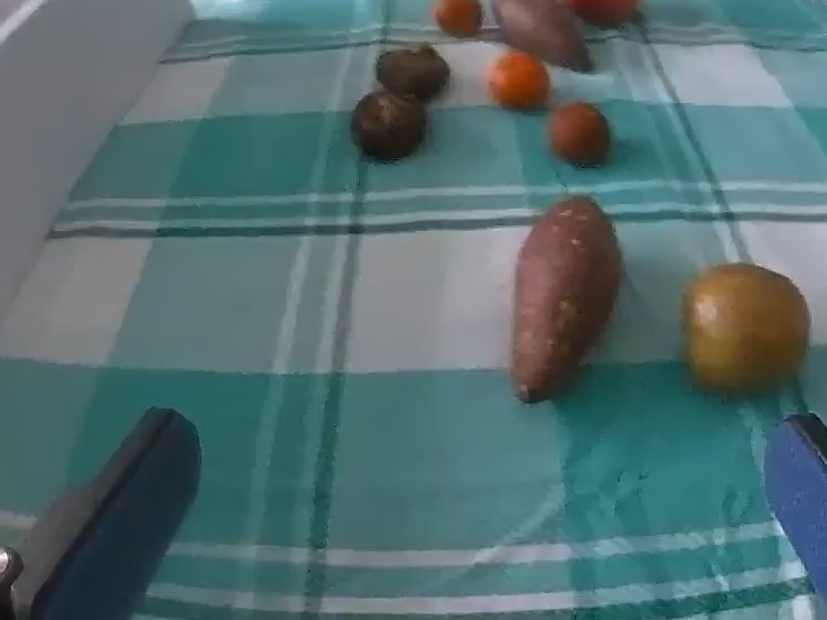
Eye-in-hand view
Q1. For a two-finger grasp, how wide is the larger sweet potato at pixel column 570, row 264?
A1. About 3.6 centimeters, judging by the image.

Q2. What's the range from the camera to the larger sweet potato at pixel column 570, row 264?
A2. About 24.2 centimeters.

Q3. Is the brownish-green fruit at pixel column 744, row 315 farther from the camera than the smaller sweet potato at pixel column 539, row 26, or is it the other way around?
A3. I'd go with the smaller sweet potato.

